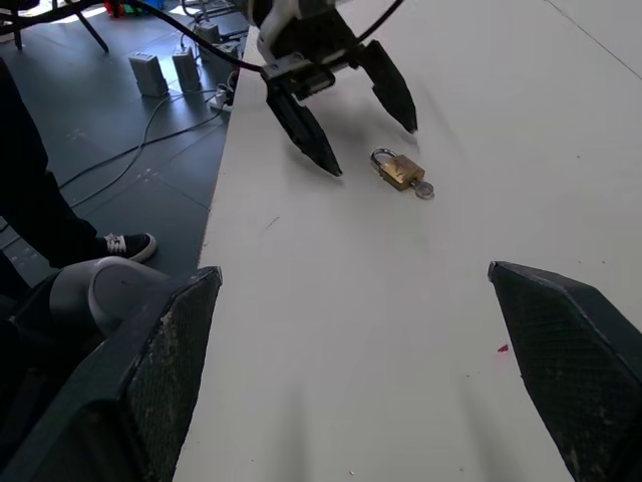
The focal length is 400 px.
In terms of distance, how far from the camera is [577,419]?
69mm

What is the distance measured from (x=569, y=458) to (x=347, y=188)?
0.213 metres

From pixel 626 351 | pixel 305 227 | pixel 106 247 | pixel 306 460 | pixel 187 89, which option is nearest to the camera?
pixel 626 351

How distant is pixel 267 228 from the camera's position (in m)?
0.248

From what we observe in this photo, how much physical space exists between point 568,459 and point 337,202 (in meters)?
0.203

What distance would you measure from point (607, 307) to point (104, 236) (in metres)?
1.243

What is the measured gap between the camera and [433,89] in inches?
13.84

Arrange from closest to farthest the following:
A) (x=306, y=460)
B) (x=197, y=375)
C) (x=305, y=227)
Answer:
1. (x=197, y=375)
2. (x=306, y=460)
3. (x=305, y=227)

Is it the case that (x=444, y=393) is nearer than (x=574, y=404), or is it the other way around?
(x=574, y=404)

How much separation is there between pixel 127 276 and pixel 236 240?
177mm

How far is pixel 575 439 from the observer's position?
0.069 meters

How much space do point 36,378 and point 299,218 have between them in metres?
0.228

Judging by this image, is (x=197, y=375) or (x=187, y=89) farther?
(x=187, y=89)

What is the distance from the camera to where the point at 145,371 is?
0.062 m

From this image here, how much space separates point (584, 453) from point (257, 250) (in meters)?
0.191

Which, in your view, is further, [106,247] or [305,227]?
[106,247]

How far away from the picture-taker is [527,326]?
8.6 centimetres

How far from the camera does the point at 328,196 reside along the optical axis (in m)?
0.264

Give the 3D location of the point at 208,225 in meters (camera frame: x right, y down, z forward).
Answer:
(-0.069, -0.009, 0.246)

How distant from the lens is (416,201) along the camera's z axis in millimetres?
260

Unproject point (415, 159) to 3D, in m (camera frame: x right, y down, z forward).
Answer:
(0.071, -0.058, 0.288)

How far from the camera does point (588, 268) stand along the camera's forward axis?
0.219 meters

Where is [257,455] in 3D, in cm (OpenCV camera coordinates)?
(-2.6, 9.1, 16.5)
